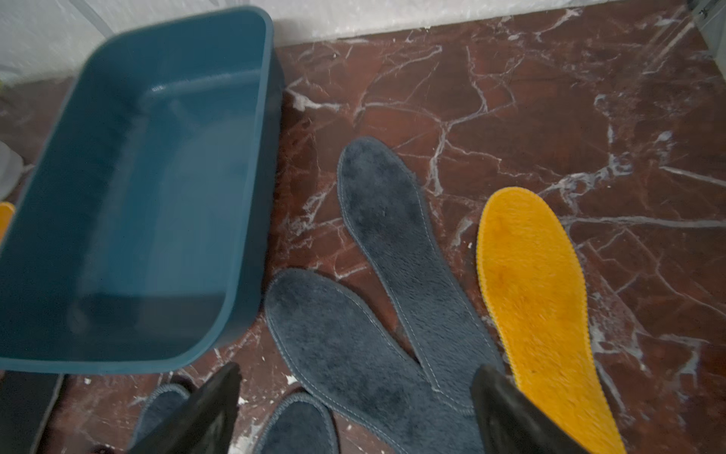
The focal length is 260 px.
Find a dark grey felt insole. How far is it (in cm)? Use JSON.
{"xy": [349, 364], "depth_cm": 21.5}
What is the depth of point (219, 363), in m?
0.24
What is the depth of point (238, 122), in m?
0.32
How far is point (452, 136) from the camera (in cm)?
27.7
